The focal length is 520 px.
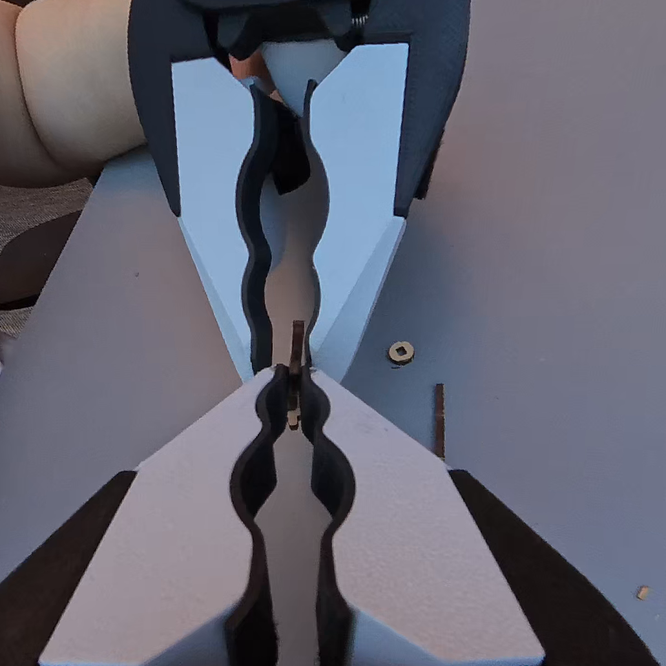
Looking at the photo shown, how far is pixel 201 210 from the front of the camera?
0.526 ft

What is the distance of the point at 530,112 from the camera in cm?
28.4

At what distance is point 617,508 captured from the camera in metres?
0.163

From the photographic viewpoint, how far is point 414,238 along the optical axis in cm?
25.3

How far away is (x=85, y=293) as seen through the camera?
28.9cm

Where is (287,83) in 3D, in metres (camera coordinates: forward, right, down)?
(0.176, -0.015, -0.075)

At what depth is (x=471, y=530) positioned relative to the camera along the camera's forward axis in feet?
0.264

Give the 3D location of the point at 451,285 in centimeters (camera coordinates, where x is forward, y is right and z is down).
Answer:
(23.2, 5.0, -1.7)

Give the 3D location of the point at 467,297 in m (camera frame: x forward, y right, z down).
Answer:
(0.226, 0.055, -0.012)

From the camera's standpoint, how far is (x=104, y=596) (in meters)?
0.065

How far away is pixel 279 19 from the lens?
156 mm

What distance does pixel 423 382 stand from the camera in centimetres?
20.7
